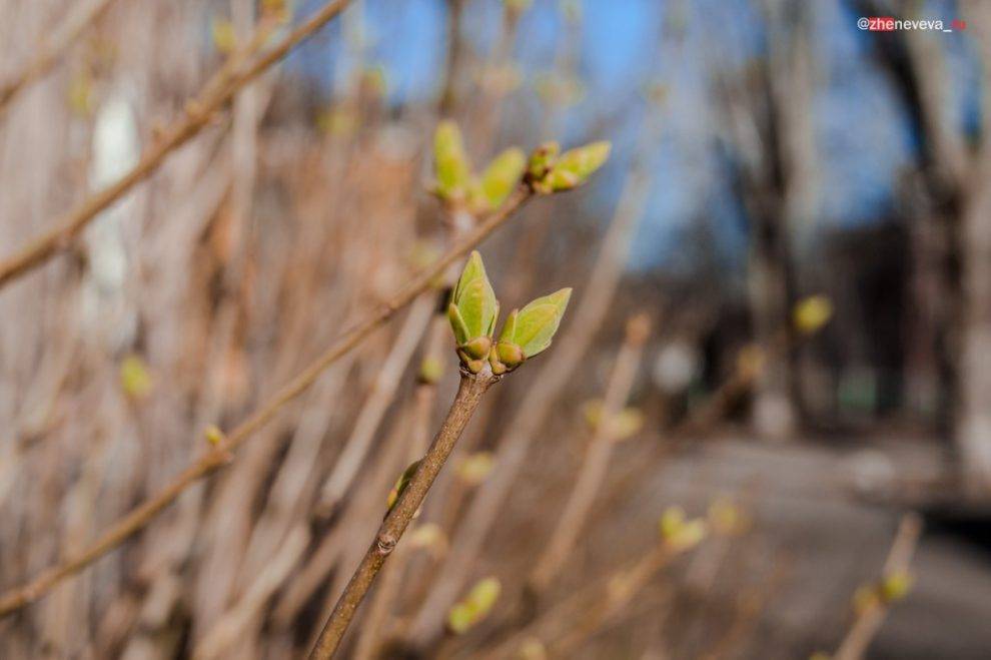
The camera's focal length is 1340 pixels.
Give an estimate of the overall length of the unfurling green leaf at (473, 313). No need to be exact. Reply in plain English.
Answer: My estimate is 2 cm.
How far away does the dry brown branch at (593, 458) sit from the point where this was shot? No need to be exact. Reply in plain English.
Answer: 38 cm, roughly.
The dry brown branch at (593, 458) is how far from the unfurling green leaf at (473, 313)? No need to be exact. Reply in plain English.
Answer: About 18 cm.
Tell me the distance from the viewpoint to the unfurling green leaf at (473, 313). No need to be exact. Reply in plain English.
Answer: Close to 21 cm.
Which lies at a shorter distance from the camera: the green bud at (450, 162) or the thin twig at (534, 409)? Reply in plain English.
Answer: The green bud is nearer.
